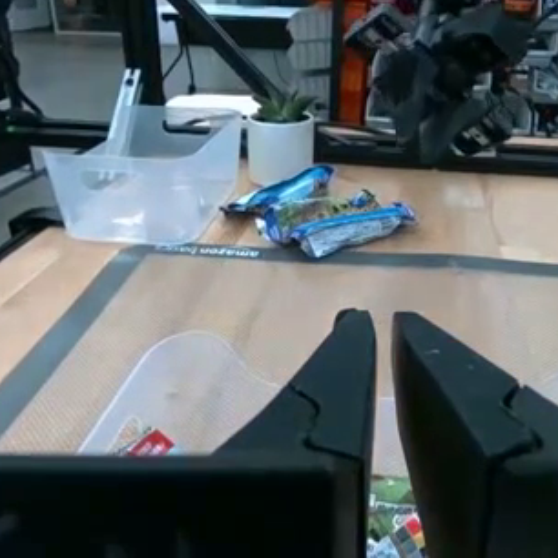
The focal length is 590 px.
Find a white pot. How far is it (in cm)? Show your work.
Position in the image: (279, 141)
Opposite edges: (249, 152), (312, 148)
Size in pixels = sqrt((312 - 249)**2 + (152 - 148)**2) = 63 px
Physical size ~ 7.2 cm
Distance from the camera = focal length * physical size / size in pixels = 590 * 7.2 / 63 = 67.4 cm
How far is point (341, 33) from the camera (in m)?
2.690
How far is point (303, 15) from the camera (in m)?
2.755
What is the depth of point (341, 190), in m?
0.672
